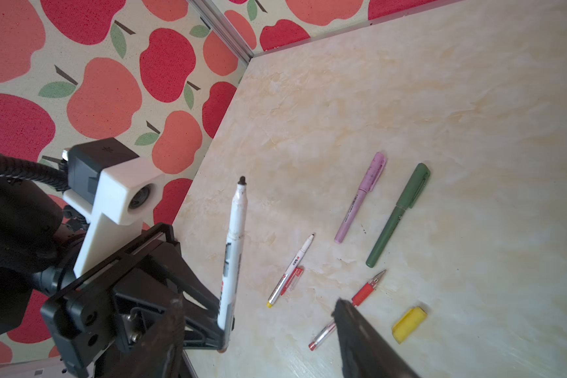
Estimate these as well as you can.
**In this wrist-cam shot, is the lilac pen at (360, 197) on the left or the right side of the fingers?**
Easy: right.

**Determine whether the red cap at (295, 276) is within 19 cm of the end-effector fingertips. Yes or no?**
no

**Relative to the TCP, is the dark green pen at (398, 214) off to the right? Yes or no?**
yes

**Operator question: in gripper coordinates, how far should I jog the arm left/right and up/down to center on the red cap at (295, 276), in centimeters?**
Aligning the claw with the red cap at (295, 276) in the gripper's frame takes 6.0 cm right and 18.6 cm down.

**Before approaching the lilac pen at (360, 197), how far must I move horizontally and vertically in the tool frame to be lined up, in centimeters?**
To center the lilac pen at (360, 197) on the tool axis, the gripper moves 14.8 cm right and 6.7 cm down.

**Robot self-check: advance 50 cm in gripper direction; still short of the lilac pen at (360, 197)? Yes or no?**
no

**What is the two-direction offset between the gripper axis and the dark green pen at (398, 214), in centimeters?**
It's 17.7 cm right and 6.6 cm down in the gripper's frame.

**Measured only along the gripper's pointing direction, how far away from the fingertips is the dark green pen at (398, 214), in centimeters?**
Looks like 16.9 cm.

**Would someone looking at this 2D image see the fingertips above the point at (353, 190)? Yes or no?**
No.

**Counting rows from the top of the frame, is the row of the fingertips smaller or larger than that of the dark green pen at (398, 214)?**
The row number is larger for the fingertips.

